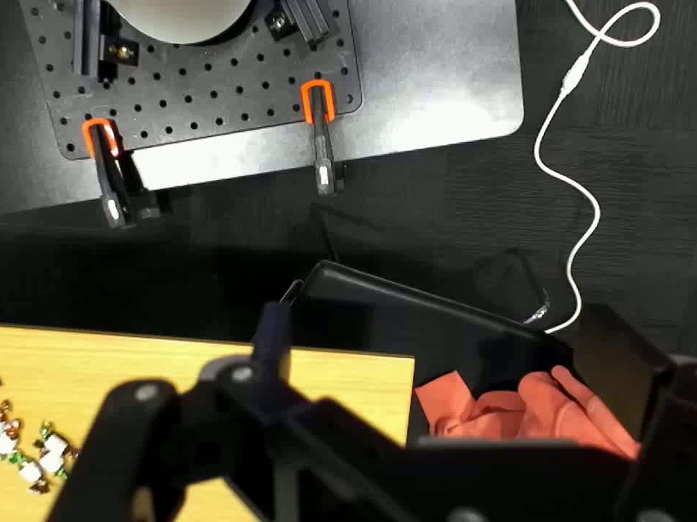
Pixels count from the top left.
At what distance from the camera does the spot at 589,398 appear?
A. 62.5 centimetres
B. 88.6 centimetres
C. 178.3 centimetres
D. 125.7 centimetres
A
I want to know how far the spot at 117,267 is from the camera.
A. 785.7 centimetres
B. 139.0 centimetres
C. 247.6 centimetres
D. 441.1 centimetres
B
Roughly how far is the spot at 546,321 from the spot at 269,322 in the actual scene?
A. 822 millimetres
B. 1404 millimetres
B
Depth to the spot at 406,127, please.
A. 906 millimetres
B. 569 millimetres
B
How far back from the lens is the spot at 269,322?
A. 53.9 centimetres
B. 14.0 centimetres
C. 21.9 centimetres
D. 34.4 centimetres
B
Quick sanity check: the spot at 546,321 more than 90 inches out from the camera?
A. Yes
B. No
B
